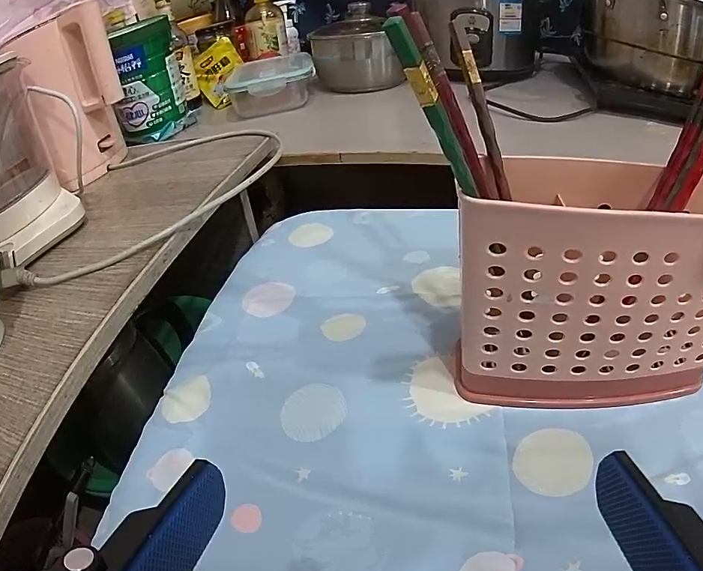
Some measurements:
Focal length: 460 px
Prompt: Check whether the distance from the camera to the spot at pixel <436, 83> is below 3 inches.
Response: No.

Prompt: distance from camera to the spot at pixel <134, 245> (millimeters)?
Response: 393 millimeters.

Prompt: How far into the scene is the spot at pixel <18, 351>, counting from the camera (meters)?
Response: 0.302 meters.

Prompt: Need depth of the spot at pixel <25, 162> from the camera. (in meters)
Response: 0.483 meters.

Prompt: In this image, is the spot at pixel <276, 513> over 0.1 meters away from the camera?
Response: Yes.

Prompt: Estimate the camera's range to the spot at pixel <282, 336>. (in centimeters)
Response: 36.6 centimeters.

